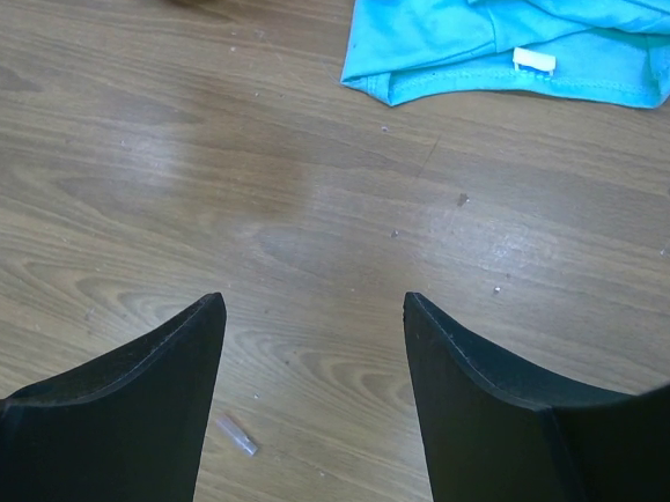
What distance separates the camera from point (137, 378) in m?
0.084

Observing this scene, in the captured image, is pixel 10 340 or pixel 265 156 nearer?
pixel 265 156

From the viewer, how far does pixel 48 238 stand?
330 millimetres

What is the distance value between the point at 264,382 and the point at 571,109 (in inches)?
10.19

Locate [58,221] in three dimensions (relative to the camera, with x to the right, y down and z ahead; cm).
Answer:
(-20.3, -2.2, 32.9)

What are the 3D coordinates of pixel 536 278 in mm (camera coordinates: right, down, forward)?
(122, 16, 276)

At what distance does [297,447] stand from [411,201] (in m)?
0.175

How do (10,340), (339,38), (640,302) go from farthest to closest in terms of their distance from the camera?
(10,340), (339,38), (640,302)

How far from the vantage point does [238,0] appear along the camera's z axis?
31.2 cm

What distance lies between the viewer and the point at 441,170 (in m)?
0.286

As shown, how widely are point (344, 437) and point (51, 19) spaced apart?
0.371 meters

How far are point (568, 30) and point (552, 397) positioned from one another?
0.281 m

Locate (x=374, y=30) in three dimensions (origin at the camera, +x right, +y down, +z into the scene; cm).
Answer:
(2.5, -13.9, 28.4)

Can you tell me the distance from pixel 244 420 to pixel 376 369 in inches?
3.74

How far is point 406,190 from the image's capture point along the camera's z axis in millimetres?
290

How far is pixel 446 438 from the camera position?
9.8cm

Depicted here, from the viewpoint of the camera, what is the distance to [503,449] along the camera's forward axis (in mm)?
65

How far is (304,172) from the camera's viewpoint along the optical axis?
0.986ft

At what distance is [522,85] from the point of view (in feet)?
0.892

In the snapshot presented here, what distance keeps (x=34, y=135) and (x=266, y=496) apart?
0.309 meters

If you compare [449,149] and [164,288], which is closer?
[449,149]

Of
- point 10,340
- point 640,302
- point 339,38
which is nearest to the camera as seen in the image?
point 640,302

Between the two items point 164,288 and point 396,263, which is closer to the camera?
point 396,263
